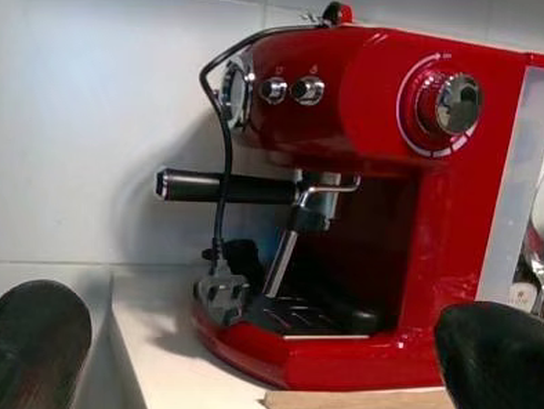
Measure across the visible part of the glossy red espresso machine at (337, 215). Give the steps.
Real size: about 26.5 cm
Opposite edges: (290, 389), (388, 29)
Apparent size = sqrt((388 - 290)^2 + (389 - 29)^2) = 373 px
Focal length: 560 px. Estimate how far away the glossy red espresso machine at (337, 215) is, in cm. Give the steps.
Distance = focal length * real size / apparent size = 560 * 26.5 / 373 = 39.8 cm
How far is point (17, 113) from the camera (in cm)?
53.6
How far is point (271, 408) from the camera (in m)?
0.394
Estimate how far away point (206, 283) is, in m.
0.446
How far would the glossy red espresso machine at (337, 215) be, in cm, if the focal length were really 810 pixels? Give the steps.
Distance = focal length * real size / apparent size = 810 * 26.5 / 373 = 57.5 cm
